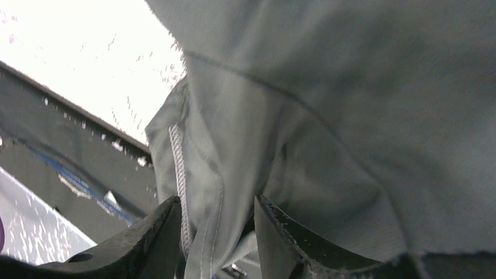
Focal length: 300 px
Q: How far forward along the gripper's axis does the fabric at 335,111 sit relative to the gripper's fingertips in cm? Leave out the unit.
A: 2.4
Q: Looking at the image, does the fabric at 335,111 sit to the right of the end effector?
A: yes
